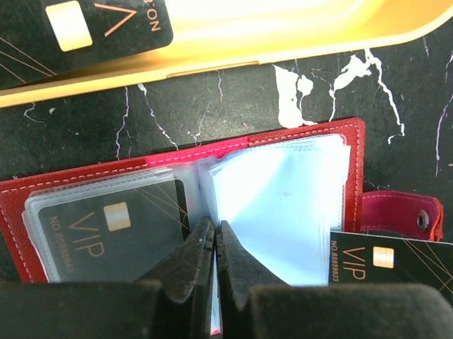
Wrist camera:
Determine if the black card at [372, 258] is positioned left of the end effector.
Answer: No
